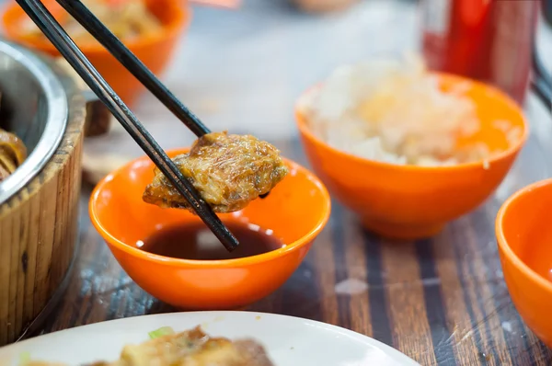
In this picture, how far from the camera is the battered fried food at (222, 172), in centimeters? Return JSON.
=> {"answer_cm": 40.0}
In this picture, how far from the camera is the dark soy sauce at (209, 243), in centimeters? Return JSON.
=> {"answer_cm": 43.5}
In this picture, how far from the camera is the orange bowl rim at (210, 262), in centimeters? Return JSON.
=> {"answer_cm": 38.3}
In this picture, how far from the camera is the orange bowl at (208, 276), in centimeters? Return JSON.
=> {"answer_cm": 38.9}
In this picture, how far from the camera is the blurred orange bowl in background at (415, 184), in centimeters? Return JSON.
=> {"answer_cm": 44.8}
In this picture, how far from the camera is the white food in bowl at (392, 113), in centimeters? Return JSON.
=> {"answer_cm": 49.4}
